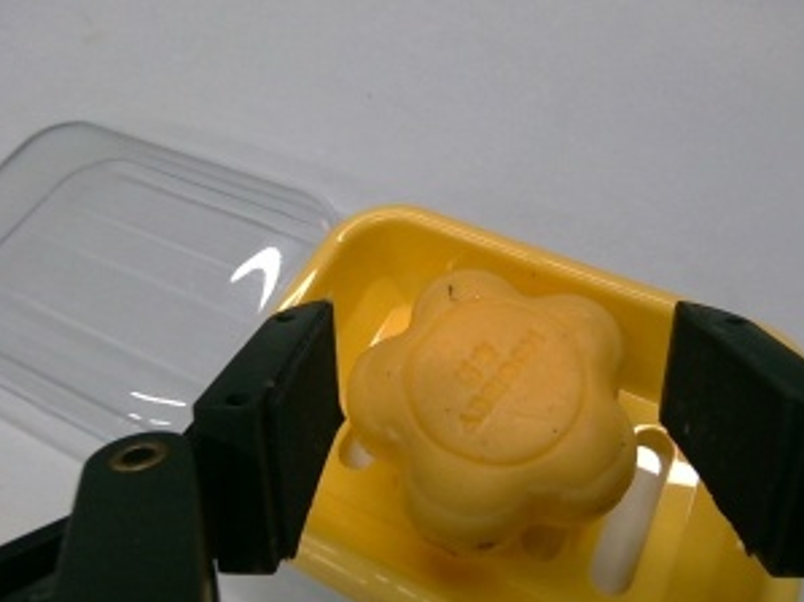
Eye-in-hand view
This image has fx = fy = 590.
If I put my fingers on the right side of the lid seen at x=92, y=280, from the camera's view, are they between the lid and the flower-shaped orange-yellow soap bar?
Yes
Scanning the photo from top to bottom, do you reach the lid before the flower-shaped orange-yellow soap bar?
Yes
Which piece, right or left, would the lid land in if the picture were sliced top to bottom at a point between the lid and the flower-shaped orange-yellow soap bar?
Left
If you swept your eyes up from the bottom edge of the picture, which of the flower-shaped orange-yellow soap bar or the lid would you come to first?
The flower-shaped orange-yellow soap bar
